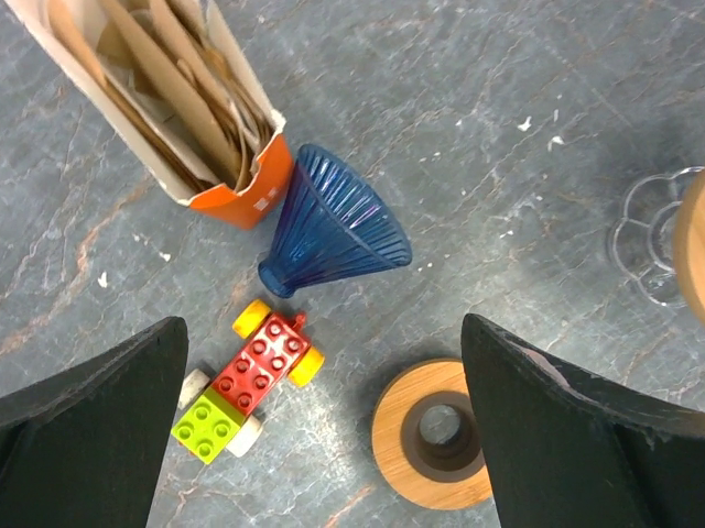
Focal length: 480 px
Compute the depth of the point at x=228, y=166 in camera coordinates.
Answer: roughly 8.9 inches
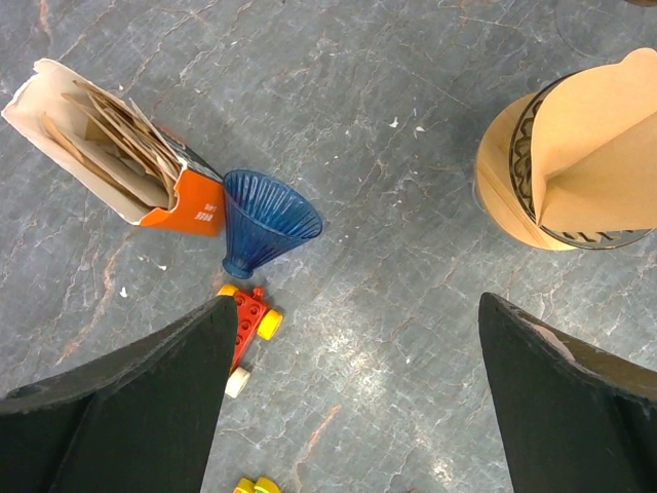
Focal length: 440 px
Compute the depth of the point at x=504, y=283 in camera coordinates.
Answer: roughly 16.2 inches
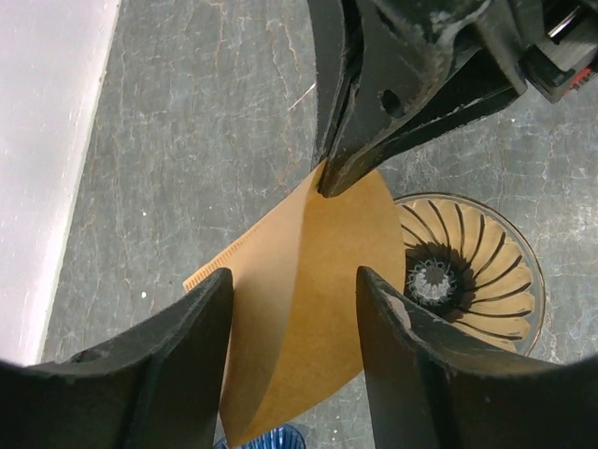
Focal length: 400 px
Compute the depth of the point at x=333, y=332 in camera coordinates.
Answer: roughly 5.5 inches
